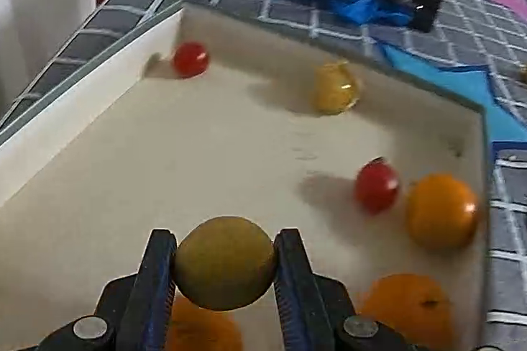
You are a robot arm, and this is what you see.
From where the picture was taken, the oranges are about 0.18 meters away.
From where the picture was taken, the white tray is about 0.20 meters away.
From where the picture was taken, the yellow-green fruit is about 0.10 meters away.
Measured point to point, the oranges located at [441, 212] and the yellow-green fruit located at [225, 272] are 0.12 meters apart.
